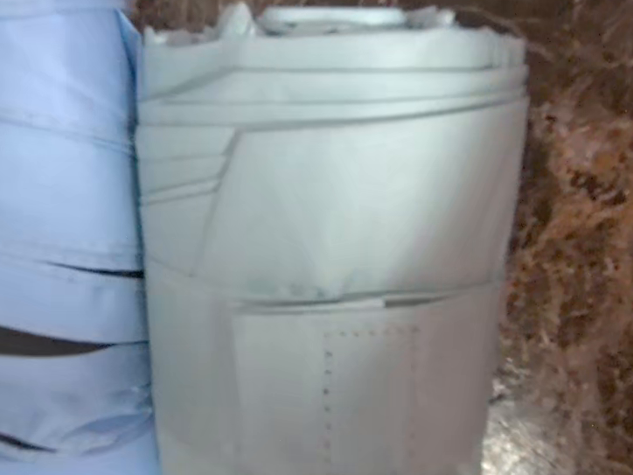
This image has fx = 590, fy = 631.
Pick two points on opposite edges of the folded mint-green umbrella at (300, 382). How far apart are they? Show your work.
Physical size: about 6.2 cm
Opposite edges: (152, 379), (491, 386)
Apparent size = sqrt((491 - 152)^2 + (386 - 379)^2) = 339 px
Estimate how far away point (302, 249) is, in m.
0.091
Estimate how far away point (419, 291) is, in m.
0.094
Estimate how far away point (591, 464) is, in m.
0.137
